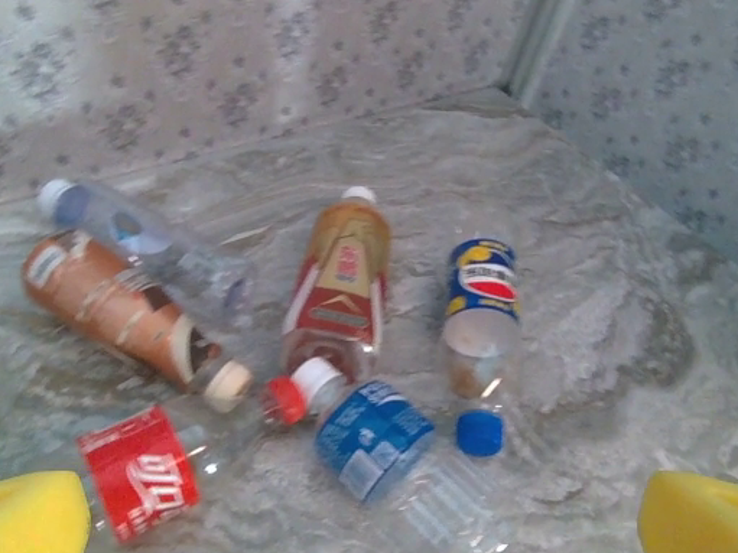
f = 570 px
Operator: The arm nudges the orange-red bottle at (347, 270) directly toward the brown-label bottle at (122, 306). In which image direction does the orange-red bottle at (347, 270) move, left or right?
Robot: left
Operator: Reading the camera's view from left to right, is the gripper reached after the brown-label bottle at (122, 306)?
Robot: yes
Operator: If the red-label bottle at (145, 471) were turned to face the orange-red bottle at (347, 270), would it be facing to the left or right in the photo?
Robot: right
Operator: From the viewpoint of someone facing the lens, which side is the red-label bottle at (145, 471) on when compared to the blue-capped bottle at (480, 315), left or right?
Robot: right
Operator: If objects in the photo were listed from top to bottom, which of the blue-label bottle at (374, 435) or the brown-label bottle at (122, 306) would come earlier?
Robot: the brown-label bottle
